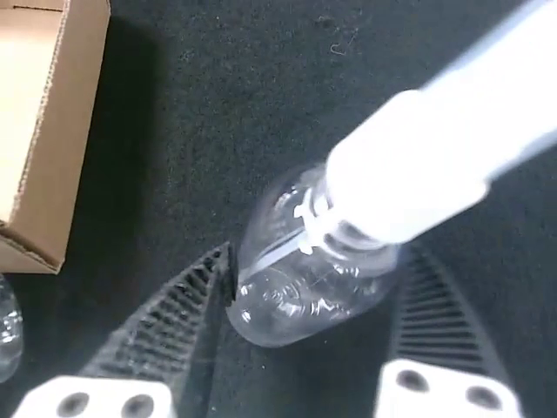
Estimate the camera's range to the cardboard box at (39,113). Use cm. 13.6 cm
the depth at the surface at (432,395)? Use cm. 7.3 cm
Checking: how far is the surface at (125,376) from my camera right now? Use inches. 3.2 in
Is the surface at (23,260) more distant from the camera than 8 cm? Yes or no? yes
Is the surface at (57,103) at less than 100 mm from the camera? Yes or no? no
